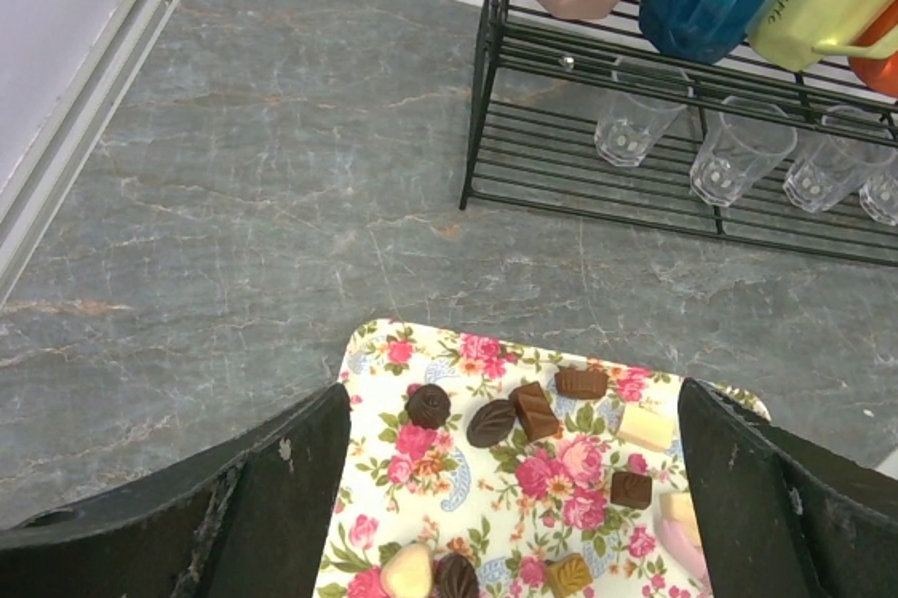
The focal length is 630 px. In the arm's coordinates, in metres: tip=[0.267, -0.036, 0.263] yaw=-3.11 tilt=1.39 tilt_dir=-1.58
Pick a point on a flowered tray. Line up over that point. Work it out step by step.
Flowered tray: pixel (516, 506)
Going straight down, the gripper lands at: (430, 553)
Gap right in the image ≈ 0.052 m
Gap up in the image ≈ 0.030 m
Image right, in the arm's axes = (cos(yaw), sin(yaw)) = (cos(-3.11), sin(-3.11)) = (-1.000, -0.032)
Image up, in the arm's axes = (-sin(yaw), cos(yaw)) = (0.032, -1.000)
Move = gap right × image right + gap up × image up = 0.052 × (-1.000, -0.032) + 0.030 × (0.032, -1.000) = (-0.051, -0.032) m
Goal = tip + move = (0.267, -0.036) + (-0.051, -0.032) = (0.216, -0.068) m
Length of the move = √((-0.051)² + (-0.032)²) = 0.060 m
Lined up already (within 0.02 m)? 0.060 ≥ 0.02, so no
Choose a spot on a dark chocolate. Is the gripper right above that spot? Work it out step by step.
Dark chocolate: pixel (427, 406)
Going straight down, the gripper lands at: (430, 553)
Gap right in the image ≈ -0.007 m
Gap up in the image ≈ 0.087 m
Image right, in the arm's axes = (cos(yaw), sin(yaw)) = (cos(-3.11), sin(-3.11)) = (-1.000, -0.032)
Image up, in the arm's axes = (-sin(yaw), cos(yaw)) = (0.032, -1.000)
Move = gap right × image right + gap up × image up = -0.007 × (-1.000, -0.032) + 0.087 × (0.032, -1.000) = (0.010, -0.087) m
Goal = tip + move = (0.267, -0.036) + (0.010, -0.087) = (0.277, -0.123) m
Length of the move = √(0.010² + (-0.087)²) = 0.088 m
Lined up (within 0.02 m)? 0.088 ≥ 0.02, so no
